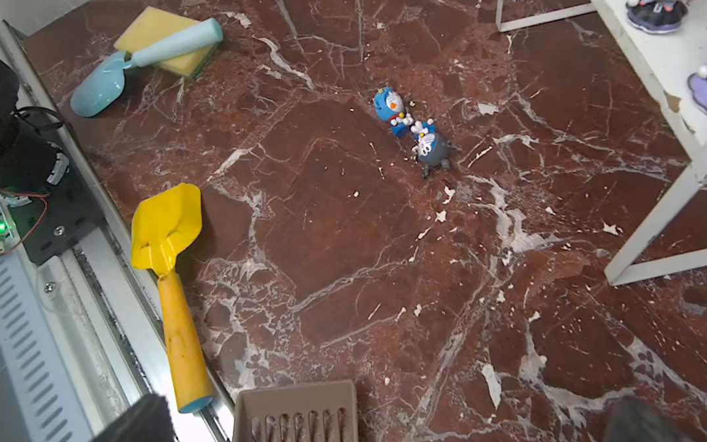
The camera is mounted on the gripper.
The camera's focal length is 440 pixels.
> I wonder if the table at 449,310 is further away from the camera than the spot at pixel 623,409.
Yes
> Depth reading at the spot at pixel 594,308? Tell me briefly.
Around 344 mm.
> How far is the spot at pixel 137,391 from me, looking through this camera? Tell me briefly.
That's 384 mm.
